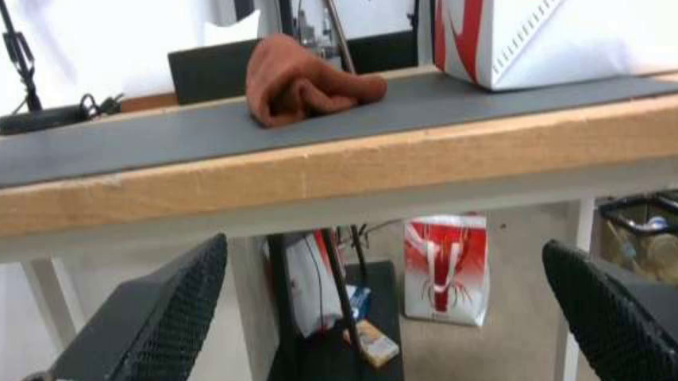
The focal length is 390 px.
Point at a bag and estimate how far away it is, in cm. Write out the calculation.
Location: (446, 247)
Edges: (405, 270), (487, 270)
Size in pixels = 487 - 405 = 82 px
Physical size ≈ 28.9 cm
Depth = focal length · physical size / size in pixels = 390 · 28.9 / 82 = 137.5 cm
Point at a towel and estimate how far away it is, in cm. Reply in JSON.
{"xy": [293, 86], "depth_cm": 34.5}
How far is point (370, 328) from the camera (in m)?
1.307
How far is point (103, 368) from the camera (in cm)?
6.6
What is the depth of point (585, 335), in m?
0.110
